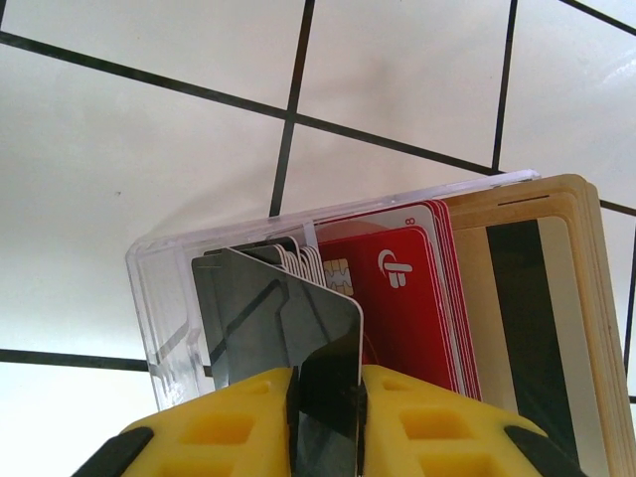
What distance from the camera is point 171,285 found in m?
0.139

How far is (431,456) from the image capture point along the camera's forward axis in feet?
0.187

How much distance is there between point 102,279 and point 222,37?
9.8 centimetres

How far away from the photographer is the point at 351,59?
163 mm

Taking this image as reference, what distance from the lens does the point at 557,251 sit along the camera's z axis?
0.288ft

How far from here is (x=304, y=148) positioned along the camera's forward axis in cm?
15.5

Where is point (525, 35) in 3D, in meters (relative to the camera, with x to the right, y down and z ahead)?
(0.103, -0.102, 0.192)

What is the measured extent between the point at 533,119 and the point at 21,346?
9.14 inches

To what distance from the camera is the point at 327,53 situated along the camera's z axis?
0.159 m

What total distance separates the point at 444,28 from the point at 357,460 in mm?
180

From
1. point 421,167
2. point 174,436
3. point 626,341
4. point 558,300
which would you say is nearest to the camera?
point 174,436

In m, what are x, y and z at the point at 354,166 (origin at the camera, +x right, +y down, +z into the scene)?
(0.015, -0.031, 0.162)

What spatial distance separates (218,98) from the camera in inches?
5.72

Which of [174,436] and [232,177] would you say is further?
[232,177]

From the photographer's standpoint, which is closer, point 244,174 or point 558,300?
point 558,300

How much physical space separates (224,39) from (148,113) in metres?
0.040

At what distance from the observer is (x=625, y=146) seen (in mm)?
212
